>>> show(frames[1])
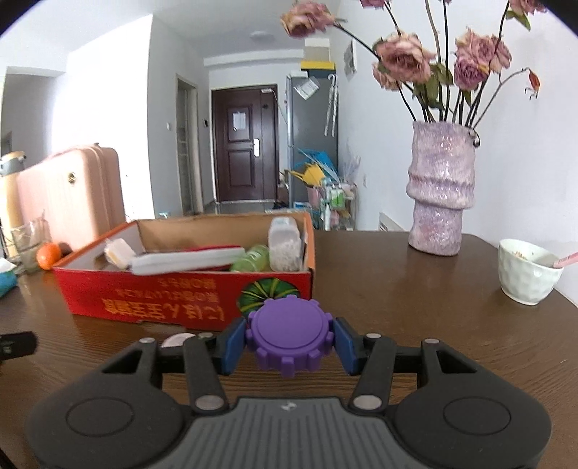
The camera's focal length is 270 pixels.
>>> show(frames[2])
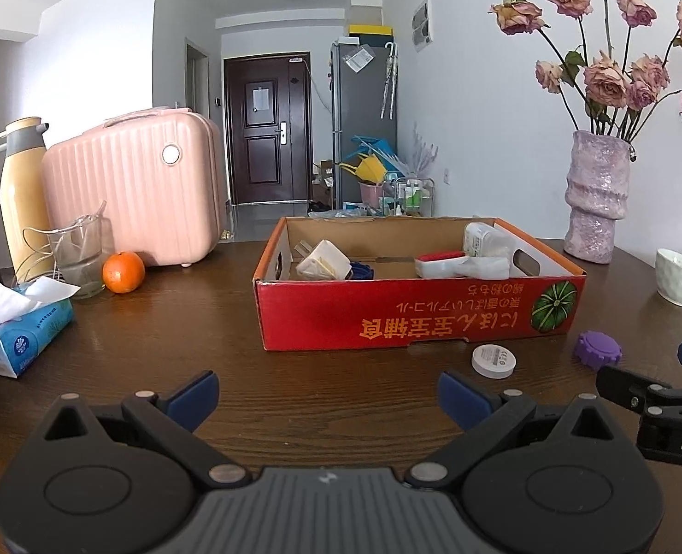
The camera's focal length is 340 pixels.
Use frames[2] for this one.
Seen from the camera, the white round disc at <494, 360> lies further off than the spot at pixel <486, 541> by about 230 mm.
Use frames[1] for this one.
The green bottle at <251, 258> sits 362 mm from the camera.
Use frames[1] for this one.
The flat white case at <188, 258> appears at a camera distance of 239 mm.
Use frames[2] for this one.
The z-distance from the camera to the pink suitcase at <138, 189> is 424 mm.
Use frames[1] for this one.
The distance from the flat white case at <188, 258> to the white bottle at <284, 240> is 164 mm.
